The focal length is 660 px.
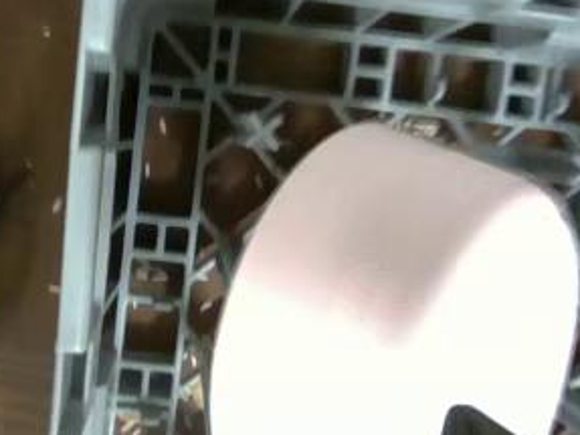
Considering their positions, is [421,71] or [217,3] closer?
[217,3]

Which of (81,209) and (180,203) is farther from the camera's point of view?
(180,203)

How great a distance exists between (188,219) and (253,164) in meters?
0.039

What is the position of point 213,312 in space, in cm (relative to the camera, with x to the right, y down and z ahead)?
(-3.6, 4.4, 30.3)

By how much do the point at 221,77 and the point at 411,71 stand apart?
8.4 centimetres

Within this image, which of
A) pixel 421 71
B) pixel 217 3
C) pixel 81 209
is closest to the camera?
pixel 81 209

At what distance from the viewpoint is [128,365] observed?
0.951 ft

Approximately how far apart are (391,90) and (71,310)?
0.167 m

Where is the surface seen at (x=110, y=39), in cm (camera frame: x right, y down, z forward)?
(-5.5, -5.4, 19.2)

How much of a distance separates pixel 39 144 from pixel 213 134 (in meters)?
0.080

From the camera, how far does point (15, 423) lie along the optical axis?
0.305m

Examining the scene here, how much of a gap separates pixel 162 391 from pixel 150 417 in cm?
1.3

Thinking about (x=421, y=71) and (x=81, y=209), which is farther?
(x=421, y=71)

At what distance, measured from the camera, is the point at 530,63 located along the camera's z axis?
0.299 metres

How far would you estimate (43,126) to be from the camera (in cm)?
28.5

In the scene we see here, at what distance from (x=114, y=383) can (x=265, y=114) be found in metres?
0.135

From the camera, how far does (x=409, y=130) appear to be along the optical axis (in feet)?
1.005

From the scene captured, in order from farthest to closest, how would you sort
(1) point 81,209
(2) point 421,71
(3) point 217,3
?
1. (2) point 421,71
2. (3) point 217,3
3. (1) point 81,209

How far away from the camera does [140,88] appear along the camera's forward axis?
27.5 centimetres

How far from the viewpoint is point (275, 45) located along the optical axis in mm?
290

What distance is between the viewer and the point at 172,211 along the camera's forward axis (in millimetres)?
293

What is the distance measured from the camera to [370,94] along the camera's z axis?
29.6cm

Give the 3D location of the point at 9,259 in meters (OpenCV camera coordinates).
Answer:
(-0.131, 0.020, 0.292)
